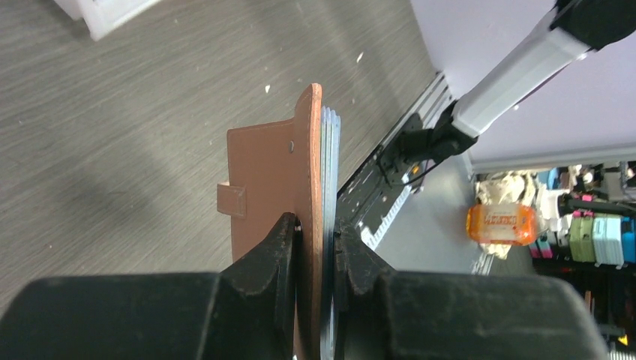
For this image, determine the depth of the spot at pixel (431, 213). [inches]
29.2
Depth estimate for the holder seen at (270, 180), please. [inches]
6.4
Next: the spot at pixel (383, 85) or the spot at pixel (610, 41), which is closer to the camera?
spot at pixel (610, 41)
